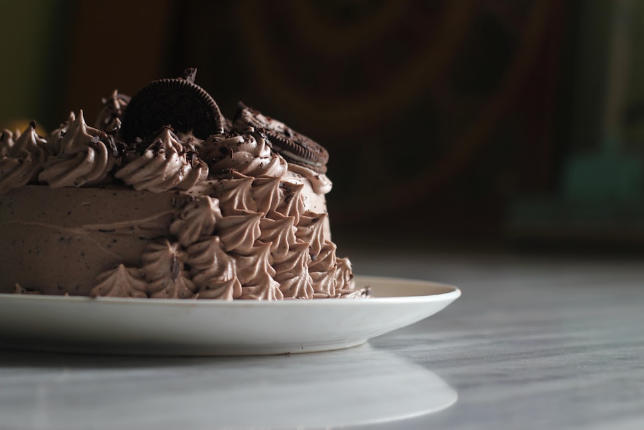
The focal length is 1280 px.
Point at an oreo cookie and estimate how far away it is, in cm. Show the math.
Location: (172, 110)
Opposite edges: (123, 115), (218, 106)
Span in pixels = √((218 − 123)² + (115 − 106)²) = 95 px
Physical span ≈ 4.3 cm
Distance = focal length × physical span / span in pixels = 1280 × 4.3 / 95 = 57.9 cm
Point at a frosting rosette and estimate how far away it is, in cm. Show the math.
Location: (163, 166)
Opposite edges: (114, 173), (204, 162)
Span in pixels = √((204 − 114)² + (173 − 162)²) = 91 px
Physical span ≈ 3.8 cm
Distance = focal length × physical span / span in pixels = 1280 × 3.8 / 91 = 53.5 cm
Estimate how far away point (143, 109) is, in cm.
56.8
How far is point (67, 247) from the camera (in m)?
0.540
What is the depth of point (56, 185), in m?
0.545
